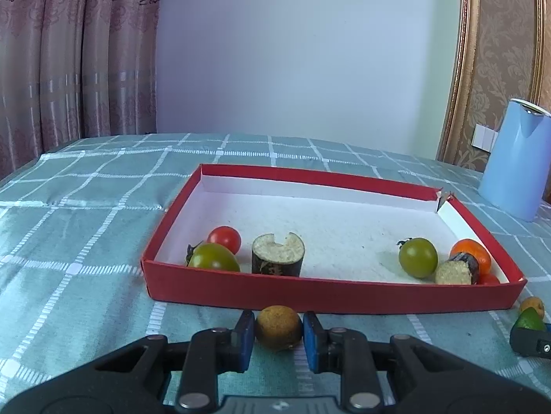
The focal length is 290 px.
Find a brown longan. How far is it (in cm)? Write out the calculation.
Pixel: (279, 326)
Endpoints: (277, 305), (279, 350)
Size in the image = sqrt((279 - 277)**2 + (350 - 305)**2) = 45 px
Real size ~ 2.3 cm
Depth = focal length * real size / size in the image = 290 * 2.3 / 45 = 14.8 cm
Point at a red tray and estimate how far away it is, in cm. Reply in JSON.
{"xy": [327, 292], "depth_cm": 17.5}
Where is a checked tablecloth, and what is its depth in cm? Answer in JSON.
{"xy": [74, 241], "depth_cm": 22.3}
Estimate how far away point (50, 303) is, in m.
0.16
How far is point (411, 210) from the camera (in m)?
0.35
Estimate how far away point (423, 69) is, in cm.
85.8
